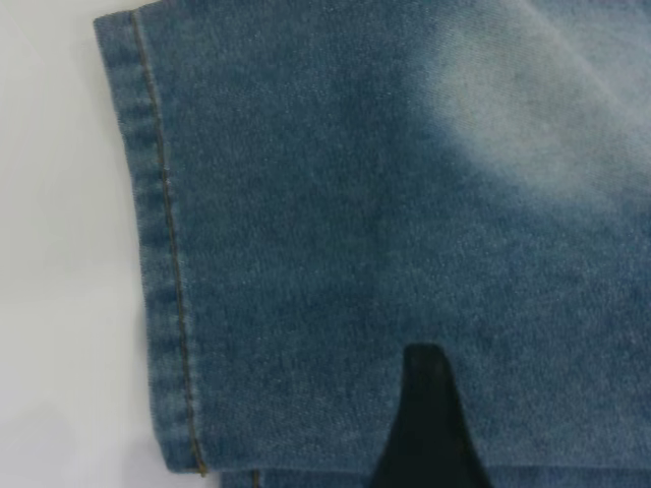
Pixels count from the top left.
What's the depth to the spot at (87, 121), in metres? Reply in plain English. The spot at (87, 121) sits 0.262 metres from the camera.
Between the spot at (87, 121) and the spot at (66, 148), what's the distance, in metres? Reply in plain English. The real-world distance between the spot at (87, 121) and the spot at (66, 148) is approximately 0.014 metres.
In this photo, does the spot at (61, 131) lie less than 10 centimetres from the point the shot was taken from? No.
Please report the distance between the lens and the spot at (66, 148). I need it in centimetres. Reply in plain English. The spot at (66, 148) is at a depth of 25.9 centimetres.
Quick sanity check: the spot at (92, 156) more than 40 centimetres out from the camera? No.
